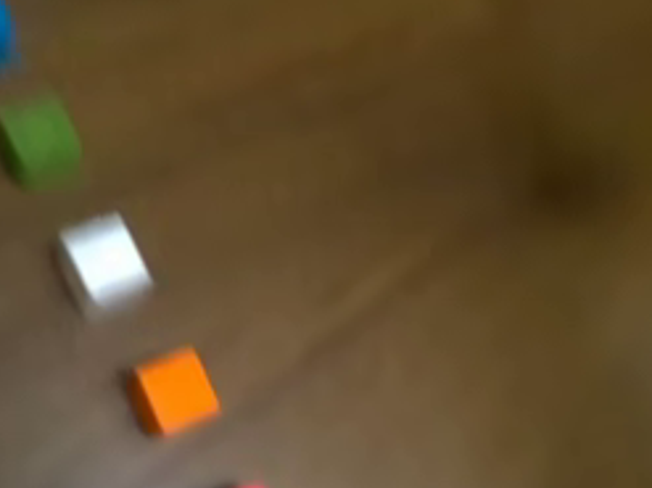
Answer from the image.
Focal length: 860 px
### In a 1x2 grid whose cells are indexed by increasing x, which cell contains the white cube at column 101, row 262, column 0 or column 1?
Column 0

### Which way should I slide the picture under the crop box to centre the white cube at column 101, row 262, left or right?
Right

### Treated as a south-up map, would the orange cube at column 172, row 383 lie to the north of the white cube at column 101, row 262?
Yes

